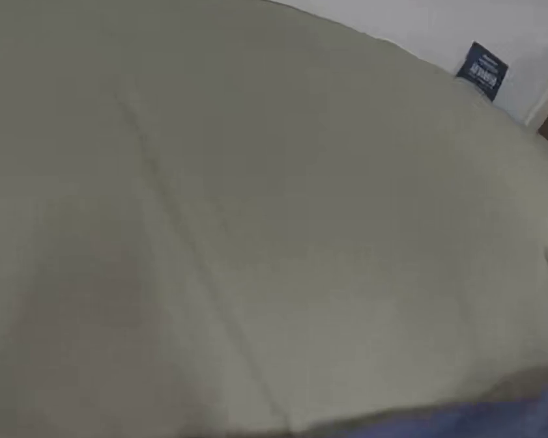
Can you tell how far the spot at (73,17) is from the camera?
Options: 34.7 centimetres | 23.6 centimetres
34.7 centimetres

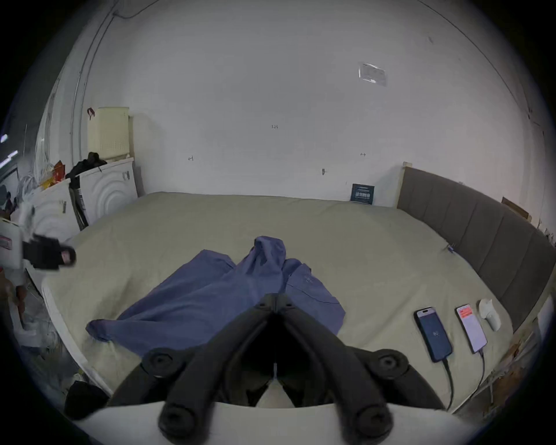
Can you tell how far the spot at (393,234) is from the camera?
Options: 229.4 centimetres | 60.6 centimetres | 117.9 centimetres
60.6 centimetres

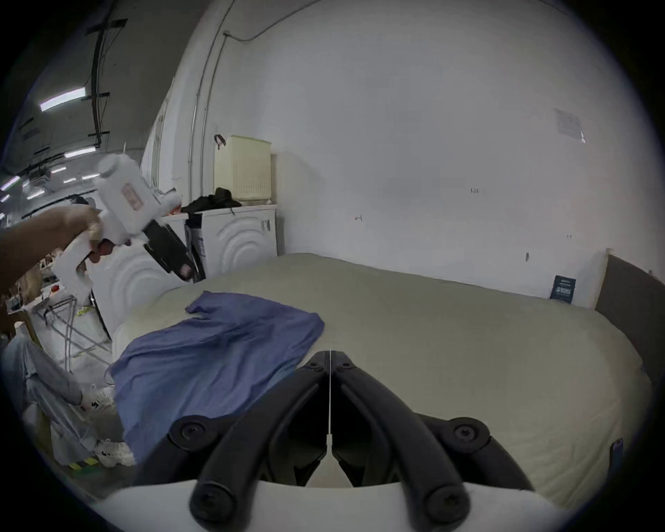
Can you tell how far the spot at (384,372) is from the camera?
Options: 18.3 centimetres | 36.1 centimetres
36.1 centimetres

